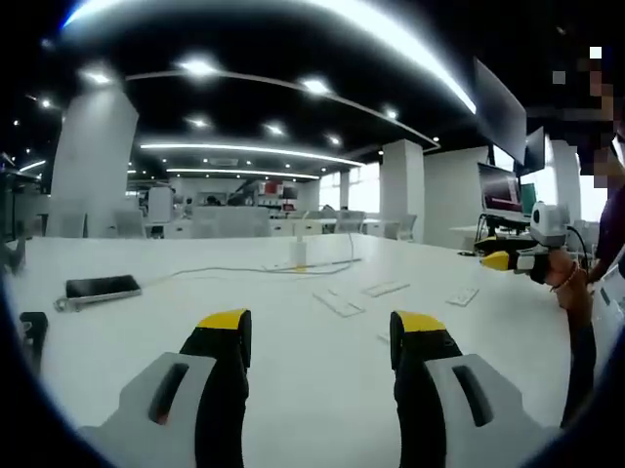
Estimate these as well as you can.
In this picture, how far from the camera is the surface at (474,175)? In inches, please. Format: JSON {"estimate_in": 145.2}
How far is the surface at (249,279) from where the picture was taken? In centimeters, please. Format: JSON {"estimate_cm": 42.6}
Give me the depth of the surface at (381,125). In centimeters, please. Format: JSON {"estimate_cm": 388.5}
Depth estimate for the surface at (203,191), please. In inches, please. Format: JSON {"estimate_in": 203.1}
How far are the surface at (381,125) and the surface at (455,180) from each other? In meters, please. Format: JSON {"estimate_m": 2.221}
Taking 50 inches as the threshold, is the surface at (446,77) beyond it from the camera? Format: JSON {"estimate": true}
